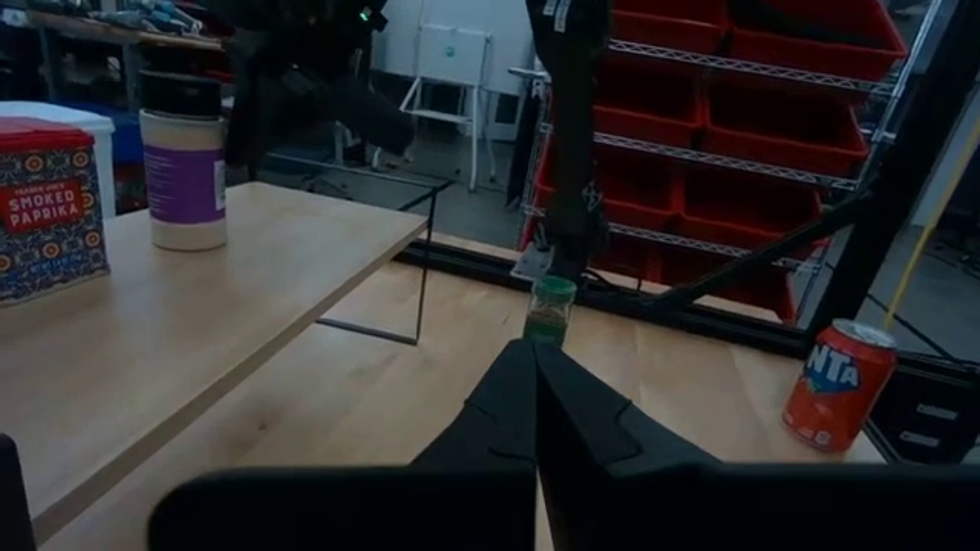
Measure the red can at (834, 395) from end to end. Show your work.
Physical size ≈ 13.2 cm
Endpoints: (811, 443), (869, 326)
Apparent size = √((869 - 811)² + (443 - 326)²) = 131 px
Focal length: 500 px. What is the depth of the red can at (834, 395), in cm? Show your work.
Depth = focal length × physical size / apparent size = 500 × 13.2 / 131 = 50.4 cm
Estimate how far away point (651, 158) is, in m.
2.129
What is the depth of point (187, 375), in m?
0.220
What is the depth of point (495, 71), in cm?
476.9
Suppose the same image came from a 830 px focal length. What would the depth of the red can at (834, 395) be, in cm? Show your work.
Depth = focal length × physical size / apparent size = 830 × 13.2 / 131 = 83.6 cm
